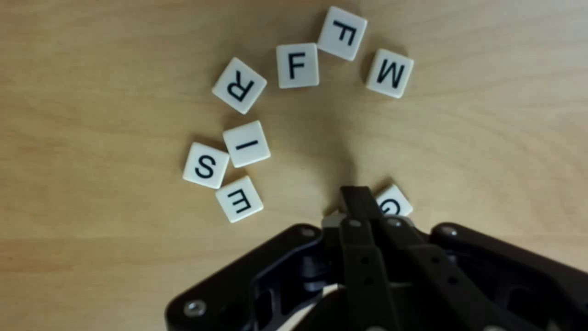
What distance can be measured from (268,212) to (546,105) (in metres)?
0.15

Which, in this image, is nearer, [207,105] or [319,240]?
[319,240]

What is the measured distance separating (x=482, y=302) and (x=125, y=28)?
16.5cm

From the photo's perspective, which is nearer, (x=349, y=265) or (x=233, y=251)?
(x=349, y=265)

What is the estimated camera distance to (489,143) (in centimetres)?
17.8

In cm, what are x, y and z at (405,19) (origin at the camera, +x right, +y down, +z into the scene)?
(5.1, -7.0, 15.8)

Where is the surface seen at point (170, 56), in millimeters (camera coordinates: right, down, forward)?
(-57, -50, 152)

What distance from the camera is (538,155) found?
182 mm

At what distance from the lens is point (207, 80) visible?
0.16 meters

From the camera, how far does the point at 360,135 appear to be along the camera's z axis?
17.0 cm

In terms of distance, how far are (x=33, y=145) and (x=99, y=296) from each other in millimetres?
82

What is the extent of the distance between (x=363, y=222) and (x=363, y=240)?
15 mm

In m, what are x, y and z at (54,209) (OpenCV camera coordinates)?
(-0.117, 0.020, 0.163)

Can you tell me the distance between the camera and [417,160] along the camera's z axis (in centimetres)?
17.6

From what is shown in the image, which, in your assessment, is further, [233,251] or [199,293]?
[233,251]

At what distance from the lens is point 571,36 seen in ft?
0.55

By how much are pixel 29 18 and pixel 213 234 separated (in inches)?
4.90

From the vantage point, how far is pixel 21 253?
0.17 metres

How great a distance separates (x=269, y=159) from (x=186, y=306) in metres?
0.09

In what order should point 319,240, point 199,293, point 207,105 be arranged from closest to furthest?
point 199,293
point 319,240
point 207,105

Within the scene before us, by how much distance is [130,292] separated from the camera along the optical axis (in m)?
0.18

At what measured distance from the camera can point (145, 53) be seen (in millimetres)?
151

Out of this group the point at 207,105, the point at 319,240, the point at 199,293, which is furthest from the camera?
the point at 207,105
